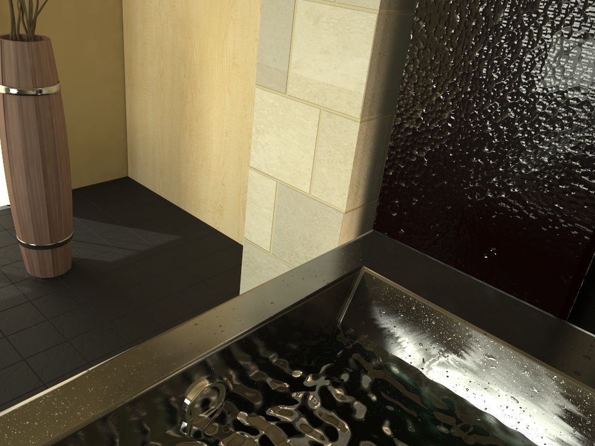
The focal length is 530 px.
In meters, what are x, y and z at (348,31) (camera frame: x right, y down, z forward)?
(0.15, -0.56, 1.53)

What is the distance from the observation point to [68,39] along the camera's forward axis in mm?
2689

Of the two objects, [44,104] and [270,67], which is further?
[44,104]

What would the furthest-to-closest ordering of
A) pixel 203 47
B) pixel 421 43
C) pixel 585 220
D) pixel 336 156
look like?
pixel 203 47 → pixel 336 156 → pixel 421 43 → pixel 585 220

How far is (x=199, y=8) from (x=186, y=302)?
134 cm

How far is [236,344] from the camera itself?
3.02 ft

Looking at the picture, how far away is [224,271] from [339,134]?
1053 millimetres

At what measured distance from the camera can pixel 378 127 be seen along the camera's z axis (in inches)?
66.2

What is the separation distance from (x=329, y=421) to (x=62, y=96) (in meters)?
2.48

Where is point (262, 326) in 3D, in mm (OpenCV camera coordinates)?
(-63, 187, 960)

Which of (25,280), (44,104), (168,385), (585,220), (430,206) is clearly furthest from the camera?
(25,280)

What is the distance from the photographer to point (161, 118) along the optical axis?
9.41 ft

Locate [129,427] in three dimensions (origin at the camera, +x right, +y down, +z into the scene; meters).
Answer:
(-0.25, 0.31, 0.79)

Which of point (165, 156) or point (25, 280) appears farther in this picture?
point (165, 156)

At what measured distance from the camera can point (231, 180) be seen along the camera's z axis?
8.53 ft

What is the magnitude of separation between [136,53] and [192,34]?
0.51 meters

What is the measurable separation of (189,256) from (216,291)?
31 centimetres

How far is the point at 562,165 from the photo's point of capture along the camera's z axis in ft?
4.12

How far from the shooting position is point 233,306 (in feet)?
3.26

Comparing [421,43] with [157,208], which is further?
[157,208]

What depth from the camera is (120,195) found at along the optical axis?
9.94 ft

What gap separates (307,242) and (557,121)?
92 cm

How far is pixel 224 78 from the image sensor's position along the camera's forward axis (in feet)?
7.98
